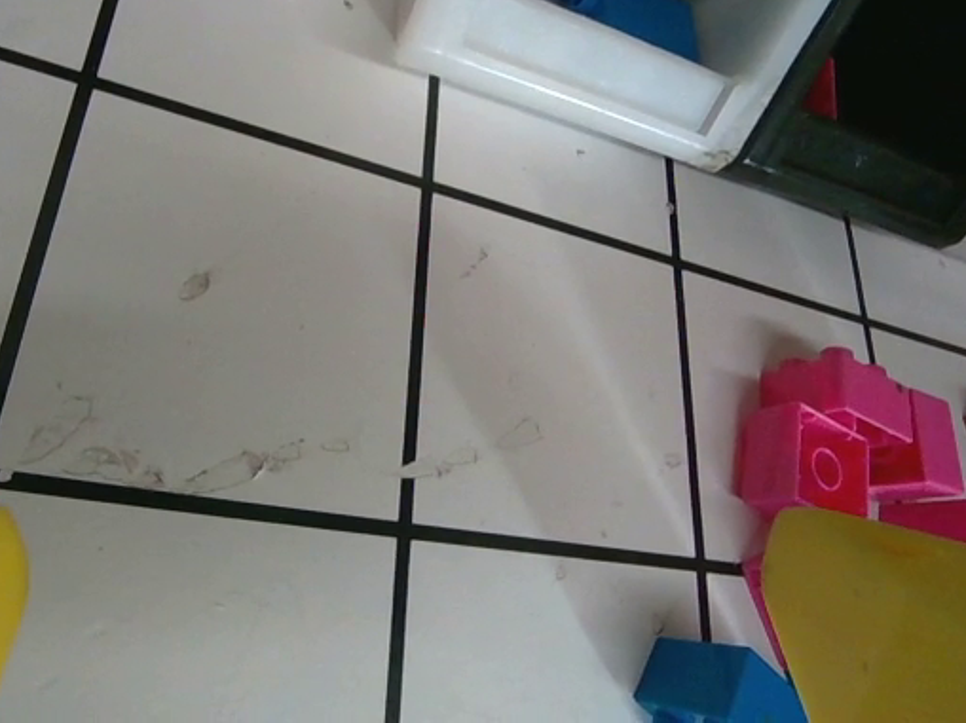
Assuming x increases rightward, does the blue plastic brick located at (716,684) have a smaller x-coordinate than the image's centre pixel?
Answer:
no
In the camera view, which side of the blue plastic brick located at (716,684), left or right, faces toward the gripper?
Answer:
left
